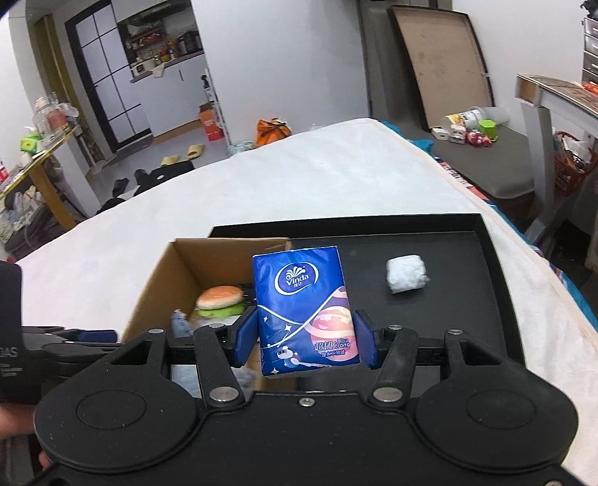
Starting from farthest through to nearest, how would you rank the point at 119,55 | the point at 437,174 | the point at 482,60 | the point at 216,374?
the point at 119,55 → the point at 482,60 → the point at 437,174 → the point at 216,374

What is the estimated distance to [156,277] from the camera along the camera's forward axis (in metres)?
0.26

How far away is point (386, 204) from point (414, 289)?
0.551 feet

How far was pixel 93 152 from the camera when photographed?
2286 millimetres

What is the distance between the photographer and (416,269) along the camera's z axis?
292 mm

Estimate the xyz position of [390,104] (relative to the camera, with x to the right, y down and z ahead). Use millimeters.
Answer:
(232, -397, 684)

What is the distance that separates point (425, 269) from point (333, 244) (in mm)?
132

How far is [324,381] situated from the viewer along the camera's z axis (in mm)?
235

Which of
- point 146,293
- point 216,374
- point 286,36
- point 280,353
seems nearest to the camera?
point 216,374

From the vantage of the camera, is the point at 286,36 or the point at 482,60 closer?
the point at 482,60

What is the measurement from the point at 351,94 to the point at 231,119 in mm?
723

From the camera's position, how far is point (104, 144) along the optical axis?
2367 millimetres

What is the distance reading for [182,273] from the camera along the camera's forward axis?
0.31 m

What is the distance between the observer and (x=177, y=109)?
2.16 m

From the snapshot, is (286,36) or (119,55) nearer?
(286,36)

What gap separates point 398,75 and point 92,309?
2.961ft

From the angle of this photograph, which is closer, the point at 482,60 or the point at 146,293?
the point at 146,293

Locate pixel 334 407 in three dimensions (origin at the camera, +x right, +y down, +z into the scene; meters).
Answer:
(0.006, 0.035, 0.053)

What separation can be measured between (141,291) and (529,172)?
82.0cm

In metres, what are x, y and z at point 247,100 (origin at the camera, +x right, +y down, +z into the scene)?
(-0.326, -0.794, 1.343)

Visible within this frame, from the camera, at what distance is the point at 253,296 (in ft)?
0.98

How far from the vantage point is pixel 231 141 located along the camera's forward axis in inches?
57.95

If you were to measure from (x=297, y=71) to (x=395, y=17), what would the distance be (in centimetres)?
87.8
